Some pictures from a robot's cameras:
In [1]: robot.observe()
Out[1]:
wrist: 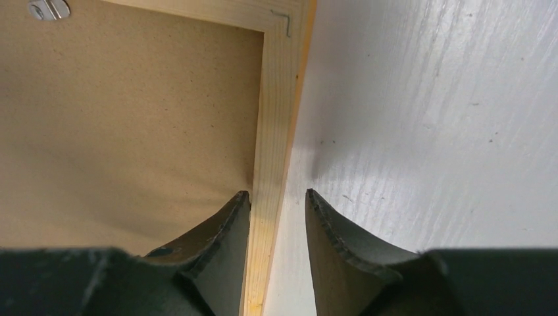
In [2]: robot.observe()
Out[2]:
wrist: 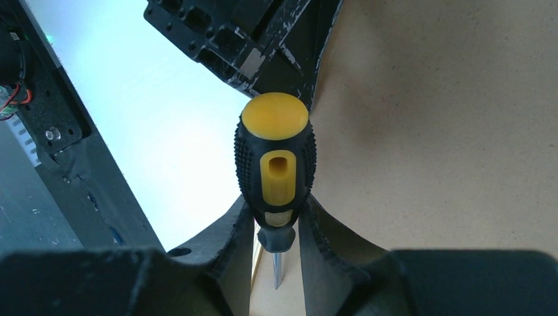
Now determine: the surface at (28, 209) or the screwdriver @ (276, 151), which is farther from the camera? The surface at (28, 209).
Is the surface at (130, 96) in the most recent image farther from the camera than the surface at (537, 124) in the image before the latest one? Yes.
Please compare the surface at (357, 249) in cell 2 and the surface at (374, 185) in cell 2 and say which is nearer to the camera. The surface at (357, 249) in cell 2.
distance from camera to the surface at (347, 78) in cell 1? 11.6 centimeters.
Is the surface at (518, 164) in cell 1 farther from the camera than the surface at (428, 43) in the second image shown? No.
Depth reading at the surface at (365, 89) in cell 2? 17.4 centimeters.
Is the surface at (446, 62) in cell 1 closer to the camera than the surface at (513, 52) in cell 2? Yes.
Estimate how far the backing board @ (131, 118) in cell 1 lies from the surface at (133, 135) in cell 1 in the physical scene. 1.1 centimeters.
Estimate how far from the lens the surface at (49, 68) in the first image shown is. 14.5 centimeters.
